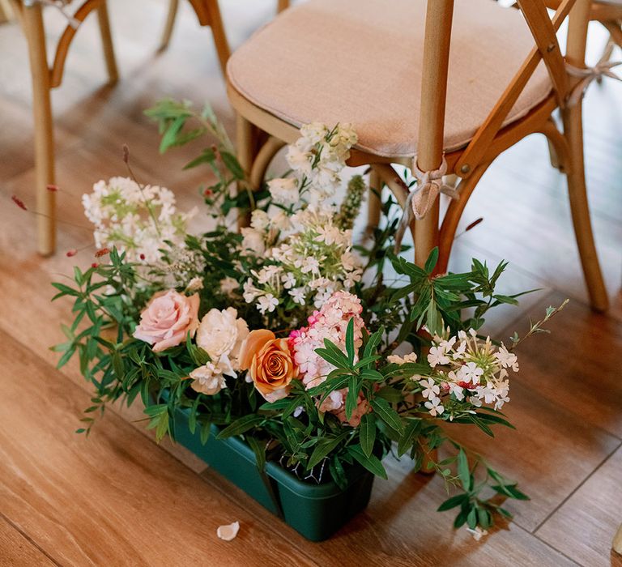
<question>Give your best guess for how wide the cream carnation at (222,334) is. In m, please. Tell me briefly.</question>
<answer>The span of the cream carnation at (222,334) from edge to edge is 0.07 metres.</answer>
<question>Could you tell me the width of the pink hydrangea bloom at (336,334) in m? Tell me briefly.</question>
<answer>Side to side, the width of the pink hydrangea bloom at (336,334) is about 0.07 metres.</answer>
<question>Along the viewing direction, how far away is the chair leg at (42,127) in m? Tell me briefly.</question>
<answer>The distance between the lens and the chair leg at (42,127) is 1.95 metres.</answer>
